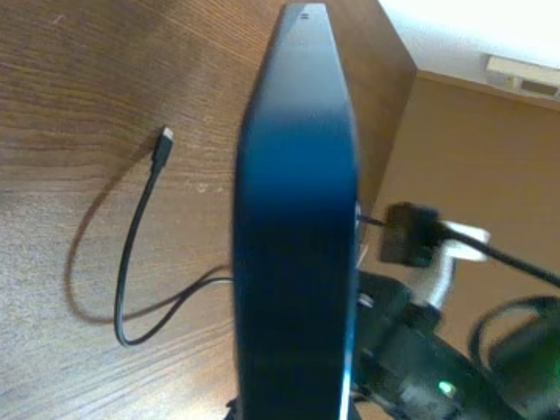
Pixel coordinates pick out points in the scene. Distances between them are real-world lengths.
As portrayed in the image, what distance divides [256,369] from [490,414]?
12.08 inches

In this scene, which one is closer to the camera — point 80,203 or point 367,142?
point 80,203

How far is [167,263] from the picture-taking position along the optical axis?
39.3 centimetres

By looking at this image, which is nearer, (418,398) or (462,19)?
(418,398)

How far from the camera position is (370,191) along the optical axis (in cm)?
94.5

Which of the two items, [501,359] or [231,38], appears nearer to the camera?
[501,359]

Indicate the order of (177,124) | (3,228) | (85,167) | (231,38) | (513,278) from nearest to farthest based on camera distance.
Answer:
(3,228) → (85,167) → (177,124) → (231,38) → (513,278)

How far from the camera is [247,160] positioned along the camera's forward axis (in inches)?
2.07

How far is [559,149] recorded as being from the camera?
89.3 cm

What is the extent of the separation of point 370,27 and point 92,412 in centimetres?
52.9

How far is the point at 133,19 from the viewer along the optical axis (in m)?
0.29

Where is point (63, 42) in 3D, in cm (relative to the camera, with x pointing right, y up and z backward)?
(-10.4, 8.0, -25.0)

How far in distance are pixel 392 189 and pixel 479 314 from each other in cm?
29.5

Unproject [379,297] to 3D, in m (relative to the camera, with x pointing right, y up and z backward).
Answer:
(0.060, -0.052, -0.298)

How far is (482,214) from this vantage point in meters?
0.94

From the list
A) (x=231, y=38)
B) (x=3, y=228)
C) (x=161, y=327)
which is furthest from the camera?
(x=161, y=327)

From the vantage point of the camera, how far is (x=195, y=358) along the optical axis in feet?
1.61

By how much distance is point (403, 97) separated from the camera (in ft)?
3.06

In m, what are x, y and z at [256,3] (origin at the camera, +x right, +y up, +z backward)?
(-0.017, 0.156, -0.390)

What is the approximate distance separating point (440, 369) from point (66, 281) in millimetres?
231

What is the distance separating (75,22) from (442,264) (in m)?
0.25

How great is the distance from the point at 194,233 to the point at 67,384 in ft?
0.47

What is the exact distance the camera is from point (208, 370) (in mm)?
529
